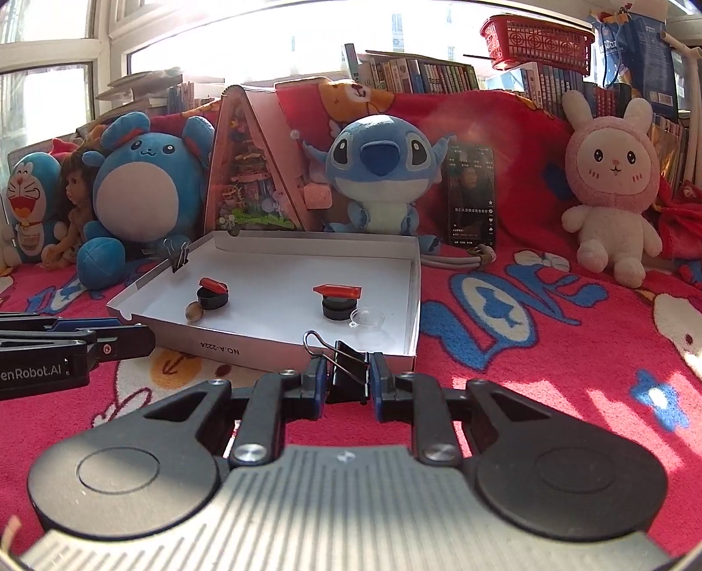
Query: What is the distance between the camera and the point at [492, 208]? Answer in a sentence.
Result: That's 0.459 meters.
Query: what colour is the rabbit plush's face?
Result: it's pink.
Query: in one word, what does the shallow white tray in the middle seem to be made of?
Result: cardboard
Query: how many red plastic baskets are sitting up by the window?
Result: there's just one.
Query: distance camera the point at [267, 394]
Tell me briefly.
Result: 0.082 meters, roughly.
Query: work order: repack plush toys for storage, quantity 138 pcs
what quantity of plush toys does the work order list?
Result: 138 pcs
Query: Tell me the distance from the viewpoint to the black binder clip near [349, 367]. Tell me briefly.
Result: Roughly 0.135 meters from the viewpoint.
Query: Guess how far the point at [199, 363] is from the lens. Tell me briefly.
Result: Maybe 0.254 meters.
